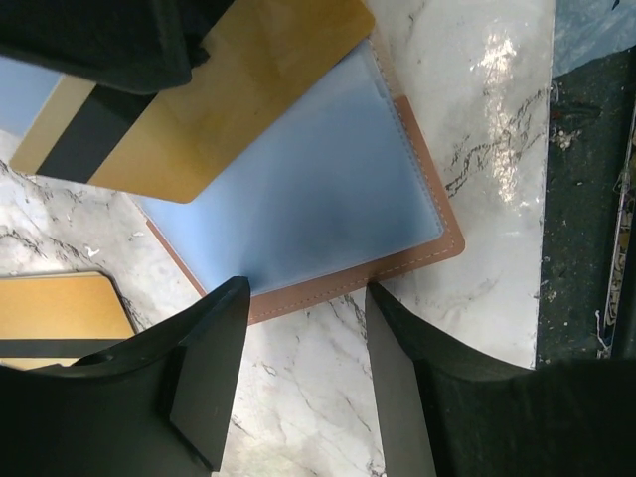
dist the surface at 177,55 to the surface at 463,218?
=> 9.9 cm.
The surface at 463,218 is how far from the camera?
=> 13.2 cm.
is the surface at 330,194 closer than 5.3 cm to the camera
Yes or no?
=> No.
